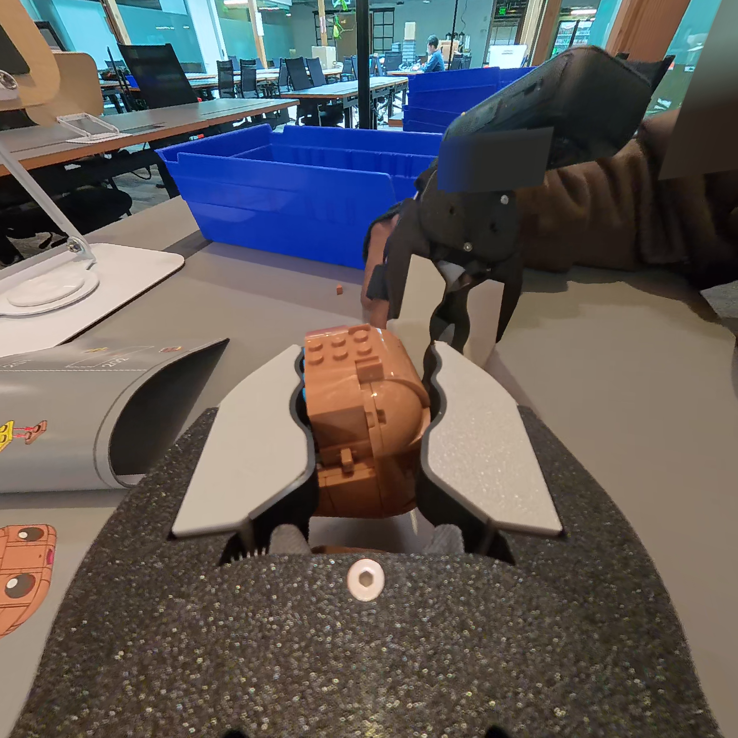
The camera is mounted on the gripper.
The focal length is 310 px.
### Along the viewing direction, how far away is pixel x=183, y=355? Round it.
approx. 21 cm

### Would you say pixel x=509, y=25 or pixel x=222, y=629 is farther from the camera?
pixel x=509, y=25

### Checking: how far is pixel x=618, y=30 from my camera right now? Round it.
approx. 112 cm

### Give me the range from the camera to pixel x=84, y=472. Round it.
approx. 15 cm

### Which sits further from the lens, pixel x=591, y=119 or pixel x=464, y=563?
pixel x=591, y=119

